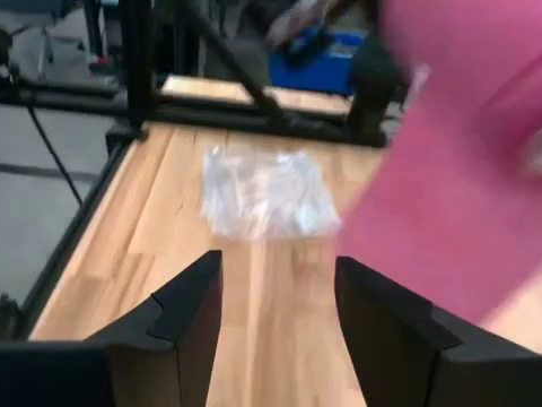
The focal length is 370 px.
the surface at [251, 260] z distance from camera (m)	0.39
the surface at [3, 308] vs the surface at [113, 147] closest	surface at [3, 308]
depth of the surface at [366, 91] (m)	0.55
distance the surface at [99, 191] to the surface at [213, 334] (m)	0.40
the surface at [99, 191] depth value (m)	0.44
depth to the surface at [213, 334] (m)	0.09
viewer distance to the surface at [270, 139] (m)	0.58
